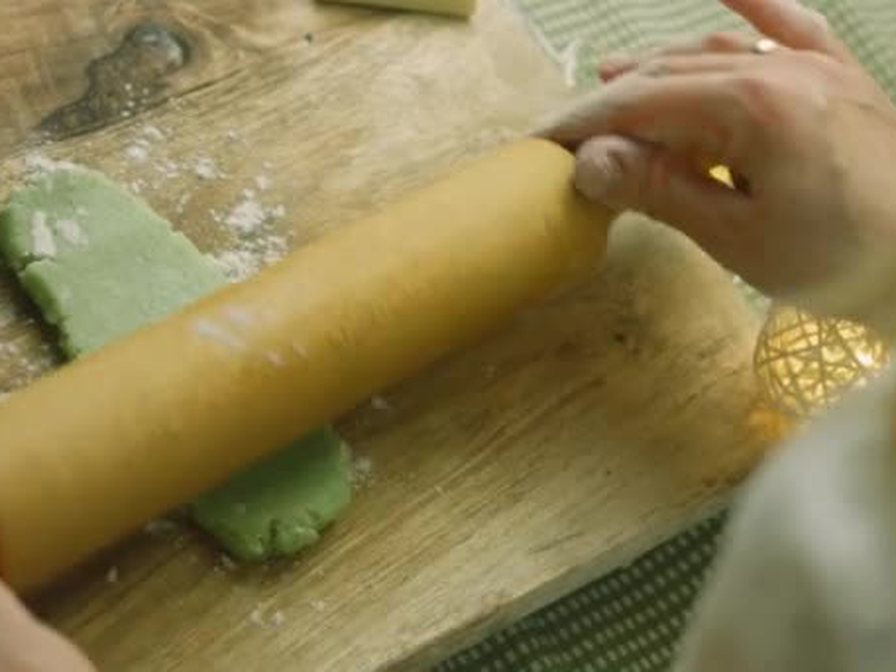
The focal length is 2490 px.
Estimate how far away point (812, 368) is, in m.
0.774
